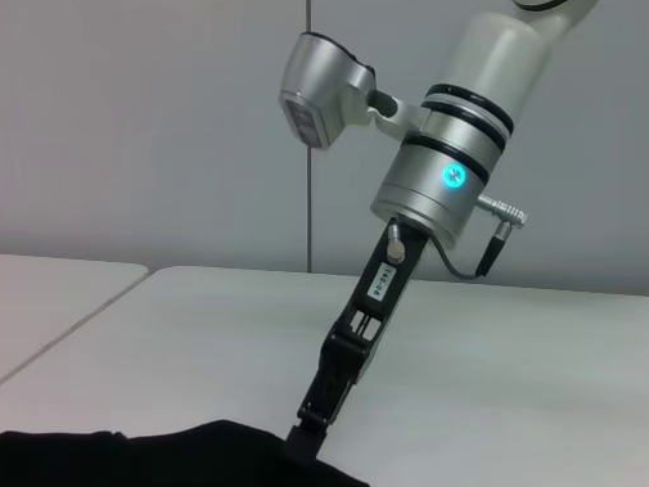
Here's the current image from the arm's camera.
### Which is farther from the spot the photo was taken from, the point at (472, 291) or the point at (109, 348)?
The point at (472, 291) is the farther one.

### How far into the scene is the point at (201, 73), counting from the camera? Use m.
About 0.819 metres.

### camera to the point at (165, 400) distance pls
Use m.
About 0.560 metres from the camera.

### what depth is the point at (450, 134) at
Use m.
0.420 metres or so.

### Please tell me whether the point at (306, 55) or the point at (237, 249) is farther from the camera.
The point at (237, 249) is further.

